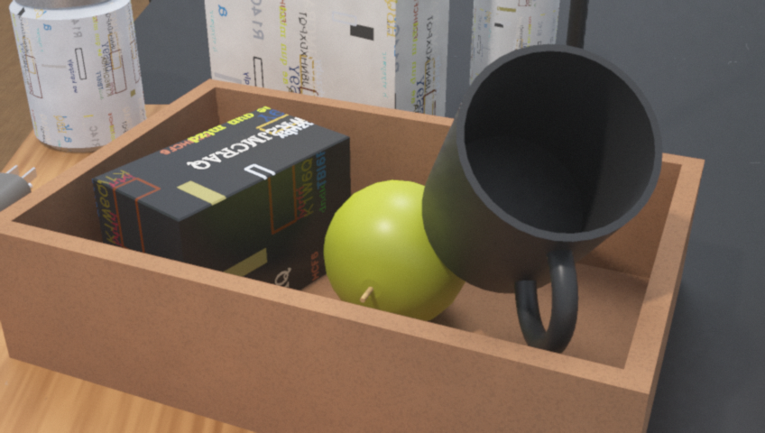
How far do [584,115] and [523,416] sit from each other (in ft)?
0.442

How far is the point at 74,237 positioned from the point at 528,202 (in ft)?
0.687

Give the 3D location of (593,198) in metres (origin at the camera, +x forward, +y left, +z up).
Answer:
(0.424, -0.097, 0.008)

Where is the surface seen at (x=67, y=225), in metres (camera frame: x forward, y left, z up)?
(0.462, 0.158, -0.005)

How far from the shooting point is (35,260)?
1.357 ft

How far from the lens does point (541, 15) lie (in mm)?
693

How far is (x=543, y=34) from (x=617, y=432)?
429 mm

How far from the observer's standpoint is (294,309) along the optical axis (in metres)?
0.367

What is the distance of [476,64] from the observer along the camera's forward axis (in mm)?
727

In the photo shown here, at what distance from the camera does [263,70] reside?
0.673m

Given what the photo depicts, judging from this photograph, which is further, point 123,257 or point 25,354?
point 25,354

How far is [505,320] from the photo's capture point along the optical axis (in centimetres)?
47.9

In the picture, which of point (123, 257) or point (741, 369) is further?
point (741, 369)

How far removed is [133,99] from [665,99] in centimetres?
41.9

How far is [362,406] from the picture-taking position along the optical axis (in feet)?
1.237

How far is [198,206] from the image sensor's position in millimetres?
425

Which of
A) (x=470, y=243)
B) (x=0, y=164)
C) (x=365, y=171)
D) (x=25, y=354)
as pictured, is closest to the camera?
(x=470, y=243)
